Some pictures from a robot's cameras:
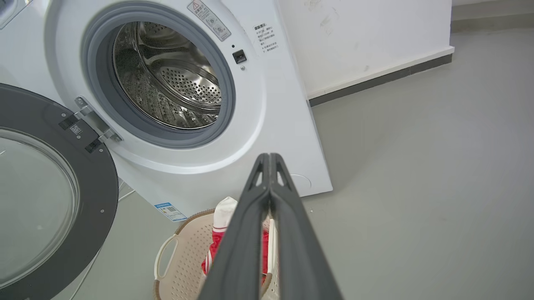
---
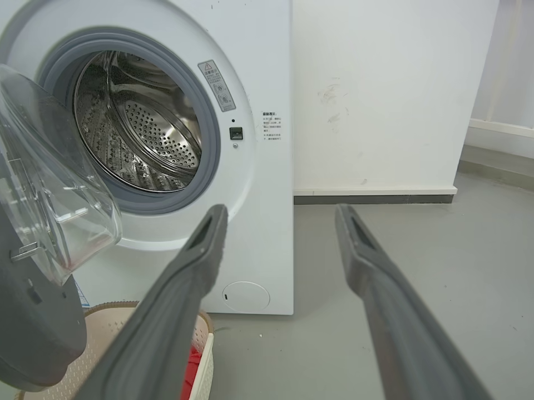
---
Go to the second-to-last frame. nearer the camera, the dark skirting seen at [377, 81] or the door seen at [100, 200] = the door
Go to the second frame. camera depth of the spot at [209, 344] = 485 millimeters
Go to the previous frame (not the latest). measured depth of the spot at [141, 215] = 982 millimeters
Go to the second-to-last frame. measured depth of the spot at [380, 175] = 645 millimeters
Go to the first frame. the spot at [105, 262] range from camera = 829 millimeters
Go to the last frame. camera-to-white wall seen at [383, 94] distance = 951 millimeters
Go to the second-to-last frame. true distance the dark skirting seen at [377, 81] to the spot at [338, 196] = 656 millimeters
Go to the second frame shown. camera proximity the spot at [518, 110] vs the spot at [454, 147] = the spot at [454, 147]
